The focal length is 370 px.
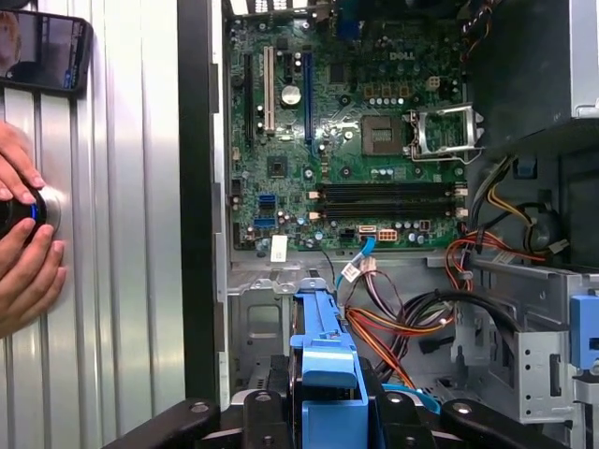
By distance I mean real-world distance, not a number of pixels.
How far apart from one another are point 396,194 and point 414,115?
8.4cm

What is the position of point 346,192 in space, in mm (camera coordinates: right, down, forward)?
(49, -38, 381)

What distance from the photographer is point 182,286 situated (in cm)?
22.9

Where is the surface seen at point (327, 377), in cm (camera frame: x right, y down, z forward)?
(0.9, 4.7, 11.7)

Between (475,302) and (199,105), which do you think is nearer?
(199,105)

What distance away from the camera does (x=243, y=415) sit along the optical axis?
102 mm

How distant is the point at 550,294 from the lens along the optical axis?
0.854ft

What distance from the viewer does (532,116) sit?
287 mm

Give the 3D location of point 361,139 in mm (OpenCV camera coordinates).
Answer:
(65, -94, 386)

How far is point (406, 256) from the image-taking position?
15.64 inches

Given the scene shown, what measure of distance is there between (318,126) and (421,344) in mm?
260

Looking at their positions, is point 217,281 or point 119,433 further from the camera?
point 119,433

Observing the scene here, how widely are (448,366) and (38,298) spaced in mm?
443

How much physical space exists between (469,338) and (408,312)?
0.197 ft

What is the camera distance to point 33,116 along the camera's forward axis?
401 mm

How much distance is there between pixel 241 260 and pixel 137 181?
145 millimetres

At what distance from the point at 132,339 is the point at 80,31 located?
0.334 metres

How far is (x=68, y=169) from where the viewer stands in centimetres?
40.2

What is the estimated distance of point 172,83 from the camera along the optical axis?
15.78 inches

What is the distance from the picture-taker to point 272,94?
37.3cm

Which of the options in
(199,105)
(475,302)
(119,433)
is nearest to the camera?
(199,105)

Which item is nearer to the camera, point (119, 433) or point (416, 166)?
point (416, 166)

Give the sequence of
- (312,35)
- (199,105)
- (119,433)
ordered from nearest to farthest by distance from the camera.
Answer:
(199,105) → (312,35) → (119,433)
